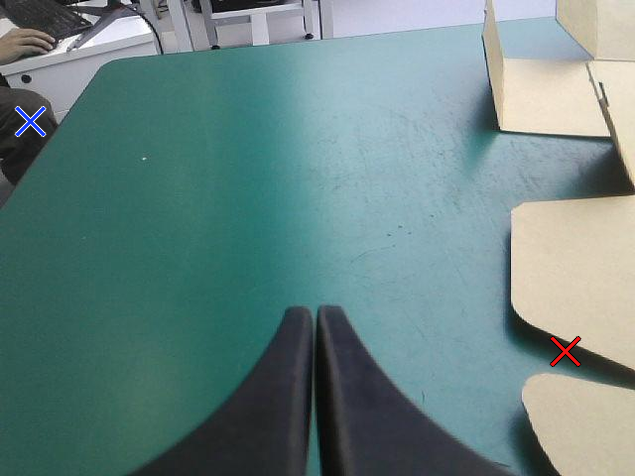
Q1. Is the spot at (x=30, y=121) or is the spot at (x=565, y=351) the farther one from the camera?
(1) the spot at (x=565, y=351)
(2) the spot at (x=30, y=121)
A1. (2) the spot at (x=30, y=121)

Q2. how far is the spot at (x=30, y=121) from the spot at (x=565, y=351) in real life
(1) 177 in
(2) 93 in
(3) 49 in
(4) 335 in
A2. (3) 49 in

